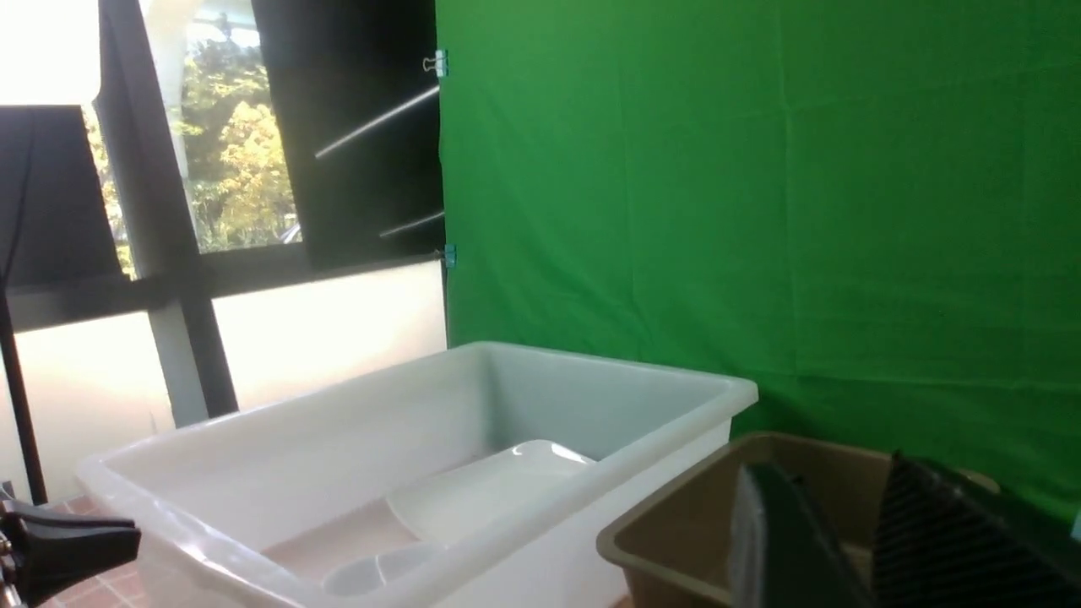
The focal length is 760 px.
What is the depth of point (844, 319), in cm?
69.6
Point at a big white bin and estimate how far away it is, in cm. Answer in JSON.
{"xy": [234, 484], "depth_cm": 71.0}
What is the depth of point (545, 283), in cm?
94.3
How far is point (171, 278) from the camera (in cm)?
110.4
